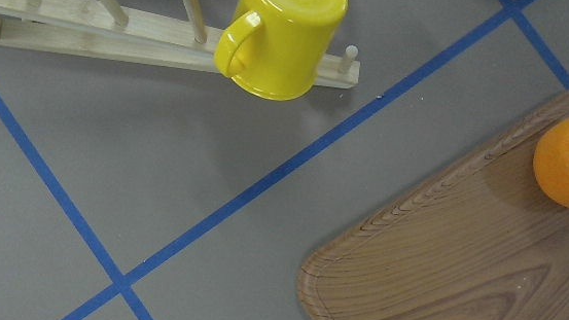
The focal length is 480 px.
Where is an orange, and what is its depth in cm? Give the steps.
Position in the image: (561, 162)
Edge pixels: (556, 123), (556, 203)
Span in pixels = 203 - 123 = 80 px
Real span ≈ 5.9 cm
Distance from the camera = focal length * real span / span in pixels = 480 * 5.9 / 80 = 35.4 cm
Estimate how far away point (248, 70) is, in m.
0.328
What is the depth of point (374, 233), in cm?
38.5
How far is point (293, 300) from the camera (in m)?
0.394
